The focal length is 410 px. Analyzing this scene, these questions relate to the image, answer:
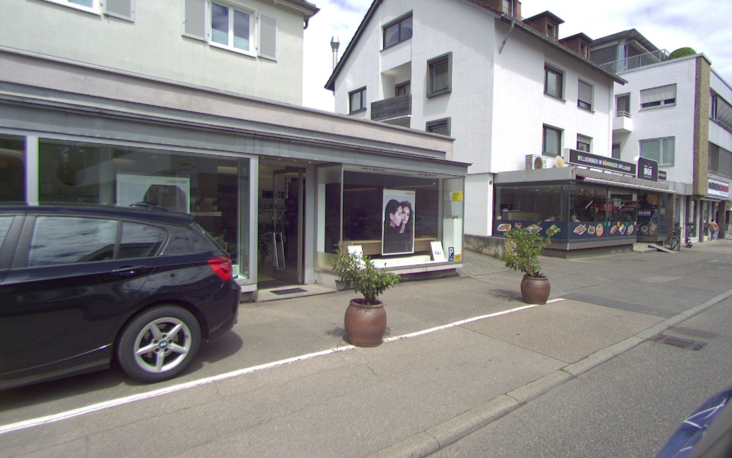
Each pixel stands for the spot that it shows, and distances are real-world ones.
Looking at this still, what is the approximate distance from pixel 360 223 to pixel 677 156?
23804mm

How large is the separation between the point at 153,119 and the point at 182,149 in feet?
1.64

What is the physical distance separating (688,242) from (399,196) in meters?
23.5

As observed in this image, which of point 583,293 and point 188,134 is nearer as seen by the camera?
point 188,134

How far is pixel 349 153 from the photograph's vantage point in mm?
7149

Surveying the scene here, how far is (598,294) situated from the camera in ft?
25.7

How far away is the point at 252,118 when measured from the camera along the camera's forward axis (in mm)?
6763

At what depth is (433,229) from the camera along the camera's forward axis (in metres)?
10.2

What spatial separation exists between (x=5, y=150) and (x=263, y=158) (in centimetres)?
662

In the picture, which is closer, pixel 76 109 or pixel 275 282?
pixel 76 109

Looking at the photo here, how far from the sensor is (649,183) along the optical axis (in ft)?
60.2

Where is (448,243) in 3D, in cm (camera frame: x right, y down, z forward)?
(187, 32, 934)

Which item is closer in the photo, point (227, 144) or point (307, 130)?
point (227, 144)

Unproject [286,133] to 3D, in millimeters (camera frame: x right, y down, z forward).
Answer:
(-1384, -1613, 7147)

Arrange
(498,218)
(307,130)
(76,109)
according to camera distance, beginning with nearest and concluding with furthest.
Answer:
(76,109)
(307,130)
(498,218)

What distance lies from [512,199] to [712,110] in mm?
13255

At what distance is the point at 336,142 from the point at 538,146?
1379 centimetres

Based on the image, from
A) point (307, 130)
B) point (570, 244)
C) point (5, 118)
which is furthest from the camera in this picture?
point (570, 244)

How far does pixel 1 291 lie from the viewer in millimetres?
2748

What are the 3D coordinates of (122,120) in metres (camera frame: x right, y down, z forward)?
(-3.00, -1.29, 5.03)

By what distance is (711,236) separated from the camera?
28.5 meters

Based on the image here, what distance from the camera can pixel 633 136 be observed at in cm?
2662

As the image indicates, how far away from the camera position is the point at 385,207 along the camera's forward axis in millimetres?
8198
